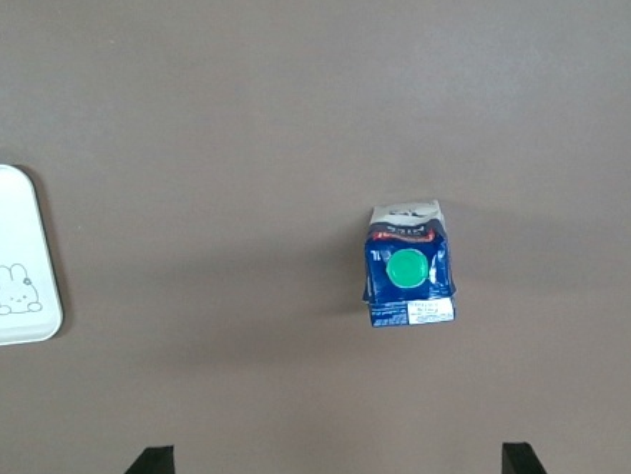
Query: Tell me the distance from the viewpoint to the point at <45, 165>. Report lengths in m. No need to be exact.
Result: 0.70 m.
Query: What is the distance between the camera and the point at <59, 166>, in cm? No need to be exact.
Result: 70 cm.
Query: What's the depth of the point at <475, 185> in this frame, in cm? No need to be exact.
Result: 63 cm.
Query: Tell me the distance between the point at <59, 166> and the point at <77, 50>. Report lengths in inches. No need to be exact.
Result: 5 in.
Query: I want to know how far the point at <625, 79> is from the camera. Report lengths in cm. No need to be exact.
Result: 59 cm.
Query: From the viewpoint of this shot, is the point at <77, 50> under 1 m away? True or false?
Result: True.
